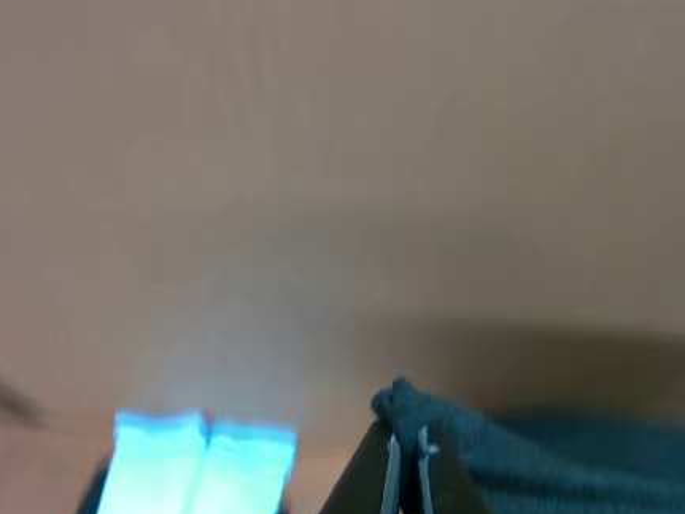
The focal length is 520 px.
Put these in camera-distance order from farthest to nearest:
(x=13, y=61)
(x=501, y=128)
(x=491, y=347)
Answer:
(x=491, y=347) → (x=13, y=61) → (x=501, y=128)

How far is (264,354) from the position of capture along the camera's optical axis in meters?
0.48

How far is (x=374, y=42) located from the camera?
250 millimetres

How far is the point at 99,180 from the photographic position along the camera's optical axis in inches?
13.90

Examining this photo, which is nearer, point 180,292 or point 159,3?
point 159,3

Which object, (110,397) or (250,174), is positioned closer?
(250,174)

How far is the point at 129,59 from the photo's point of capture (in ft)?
0.93

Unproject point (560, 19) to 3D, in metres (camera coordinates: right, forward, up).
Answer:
(0.099, 0.224, 0.108)

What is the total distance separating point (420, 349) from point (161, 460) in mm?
361

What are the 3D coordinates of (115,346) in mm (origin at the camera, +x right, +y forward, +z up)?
(-212, 515, -84)

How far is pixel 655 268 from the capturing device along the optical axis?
0.33m

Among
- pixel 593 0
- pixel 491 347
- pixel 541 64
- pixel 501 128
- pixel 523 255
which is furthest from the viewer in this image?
pixel 491 347

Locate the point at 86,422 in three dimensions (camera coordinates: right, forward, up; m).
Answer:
(-0.309, 0.669, -0.202)

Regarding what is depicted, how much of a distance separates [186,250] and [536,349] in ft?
0.94

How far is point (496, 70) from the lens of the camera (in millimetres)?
248

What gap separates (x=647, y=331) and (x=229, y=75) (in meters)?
0.35

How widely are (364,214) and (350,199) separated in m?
0.01

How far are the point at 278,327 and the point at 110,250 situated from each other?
5.55 inches

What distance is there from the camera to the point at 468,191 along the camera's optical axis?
1.004ft

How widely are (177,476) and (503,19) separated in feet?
1.90

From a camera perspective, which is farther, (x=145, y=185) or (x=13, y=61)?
(x=145, y=185)

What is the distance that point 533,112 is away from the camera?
10.25 inches

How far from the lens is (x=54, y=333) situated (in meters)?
0.51
